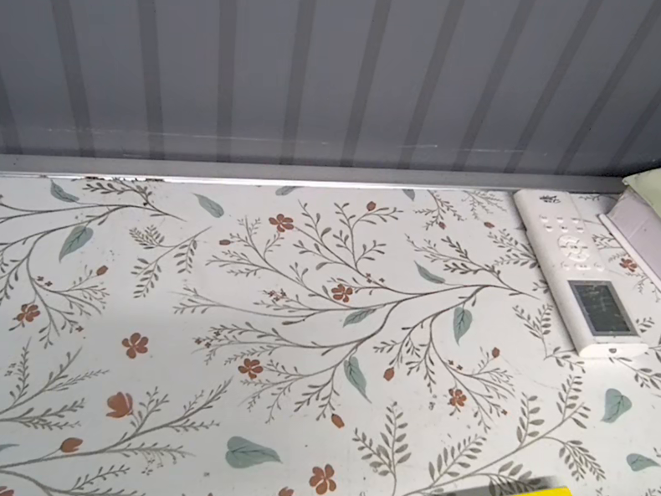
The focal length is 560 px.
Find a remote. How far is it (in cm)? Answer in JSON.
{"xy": [600, 327], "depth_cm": 41.7}
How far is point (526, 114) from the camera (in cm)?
52.2
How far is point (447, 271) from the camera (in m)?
0.446
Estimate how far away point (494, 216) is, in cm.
49.6
